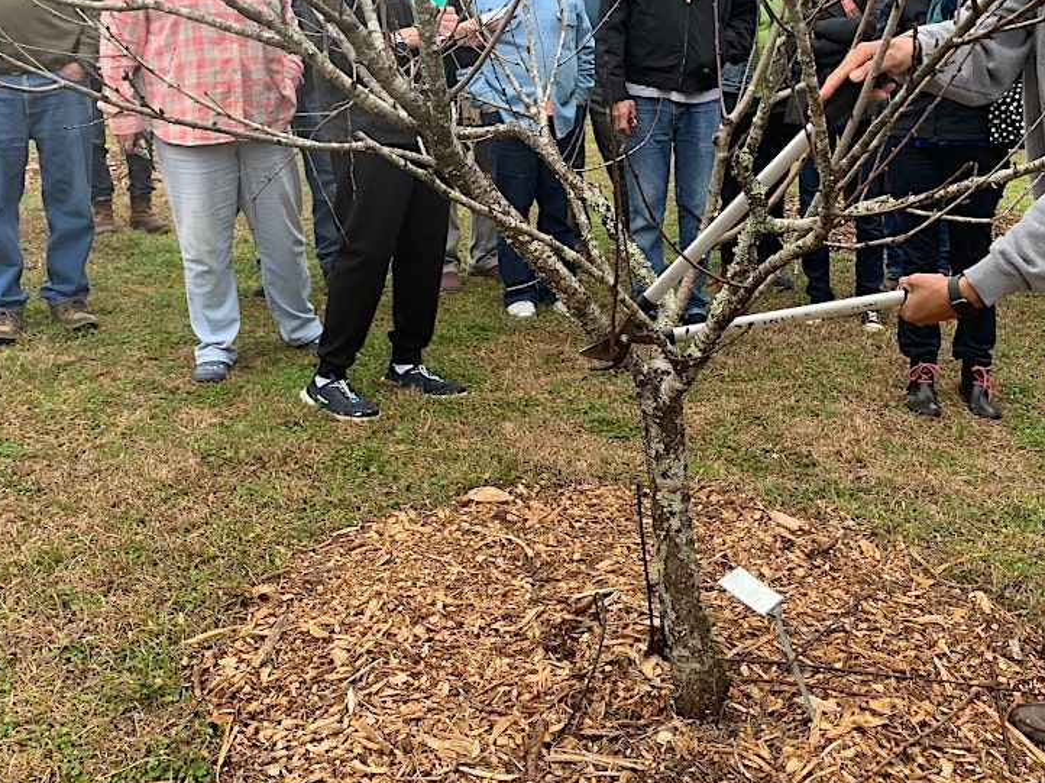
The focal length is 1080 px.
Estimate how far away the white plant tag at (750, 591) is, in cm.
270.1
